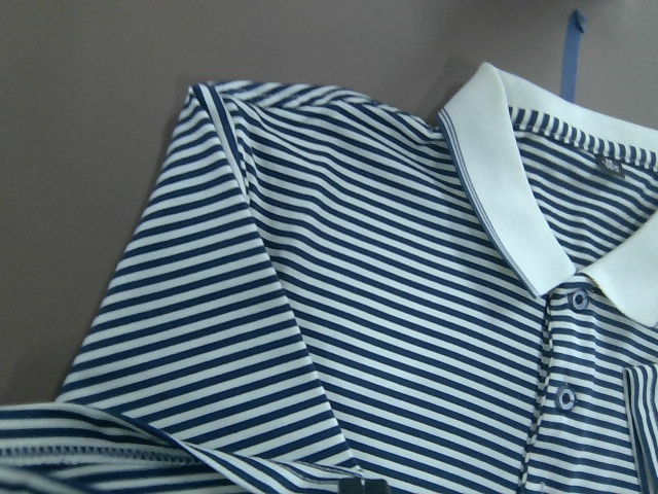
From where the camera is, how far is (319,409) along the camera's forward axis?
18.9cm

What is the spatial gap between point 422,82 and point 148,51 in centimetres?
13.2

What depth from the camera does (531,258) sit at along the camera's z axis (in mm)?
229

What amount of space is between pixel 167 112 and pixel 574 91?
0.223 m

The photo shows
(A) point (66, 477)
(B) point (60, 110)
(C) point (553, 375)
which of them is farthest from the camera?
(C) point (553, 375)

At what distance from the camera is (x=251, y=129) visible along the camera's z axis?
0.208 metres

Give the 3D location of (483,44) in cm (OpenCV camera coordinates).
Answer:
(8.4, -11.2, 26.1)

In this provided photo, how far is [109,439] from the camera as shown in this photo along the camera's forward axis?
0.167 m

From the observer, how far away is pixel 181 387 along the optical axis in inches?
7.15

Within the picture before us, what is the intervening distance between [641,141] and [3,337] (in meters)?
0.323

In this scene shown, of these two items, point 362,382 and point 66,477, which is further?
point 362,382

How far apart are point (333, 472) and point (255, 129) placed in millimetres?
144

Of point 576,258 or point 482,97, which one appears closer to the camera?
point 482,97

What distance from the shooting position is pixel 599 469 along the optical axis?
22.9 cm

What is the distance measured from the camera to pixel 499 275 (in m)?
0.235

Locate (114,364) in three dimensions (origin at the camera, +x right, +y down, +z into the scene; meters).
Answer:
(-0.081, 0.043, 0.180)

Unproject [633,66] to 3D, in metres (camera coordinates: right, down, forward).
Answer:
(0.185, -0.111, 0.289)

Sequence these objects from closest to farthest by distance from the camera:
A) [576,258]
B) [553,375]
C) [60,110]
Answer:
[60,110], [553,375], [576,258]

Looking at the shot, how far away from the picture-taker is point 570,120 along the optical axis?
0.254 metres

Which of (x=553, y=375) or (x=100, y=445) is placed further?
(x=553, y=375)

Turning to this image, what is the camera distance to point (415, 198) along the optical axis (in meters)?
0.231

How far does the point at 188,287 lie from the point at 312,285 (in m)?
0.051

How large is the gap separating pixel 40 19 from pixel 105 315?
0.423ft
